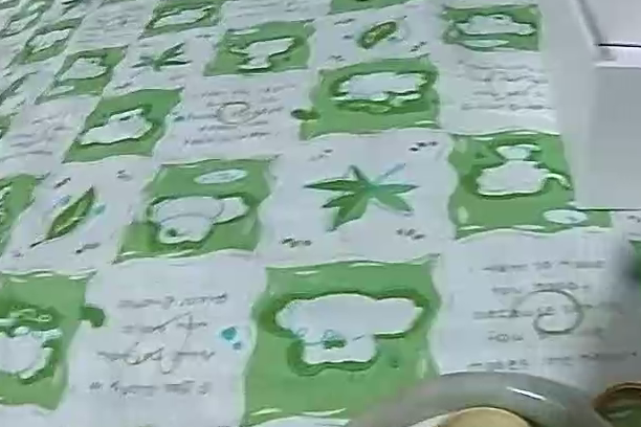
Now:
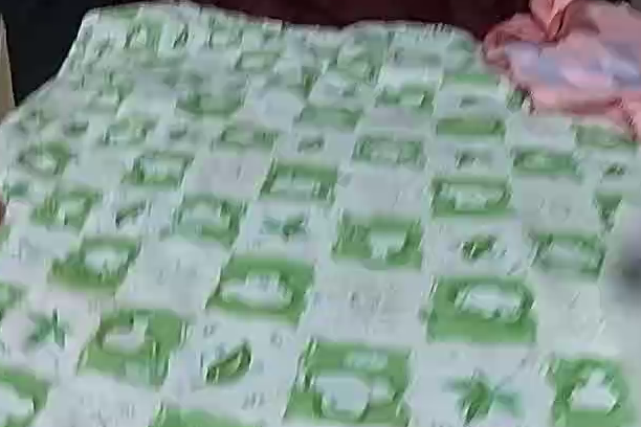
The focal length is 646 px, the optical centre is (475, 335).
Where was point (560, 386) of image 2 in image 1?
[466, 169]
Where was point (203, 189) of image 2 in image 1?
[85, 47]
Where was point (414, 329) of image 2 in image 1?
[285, 131]
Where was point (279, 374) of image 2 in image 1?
[120, 211]
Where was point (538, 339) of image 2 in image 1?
[441, 119]
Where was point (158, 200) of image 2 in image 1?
[40, 70]
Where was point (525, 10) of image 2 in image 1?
out of view
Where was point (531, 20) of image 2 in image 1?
out of view
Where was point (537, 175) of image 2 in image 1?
out of view
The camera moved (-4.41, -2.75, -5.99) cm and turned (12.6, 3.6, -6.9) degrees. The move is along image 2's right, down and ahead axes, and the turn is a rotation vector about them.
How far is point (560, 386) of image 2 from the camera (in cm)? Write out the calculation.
Match in image 1: (466, 169)
Lens distortion: small
Corrected for the turn = (466, 169) rotated by (-12.6, -3.6, 6.9) degrees = (437, 312)
Parallax in x = 437 − 560 = -123 px
Pixels from centre = 437 − 475 = -38 px
Depth = (focal length × move right − pixels from centre × move ahead) ÷ parallax = (646 × (-4.41) − (-38) × (-5.99)) ÷ (-123) = (-2848.86 − 227.62) ÷ (-123) = -3076.48 ÷ (-123) = 25.0 cm
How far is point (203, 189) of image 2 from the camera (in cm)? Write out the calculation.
Match in image 1: (85, 47)
Lens distortion: too large to triangulate
Estimated depth ≈ 32.8 cm
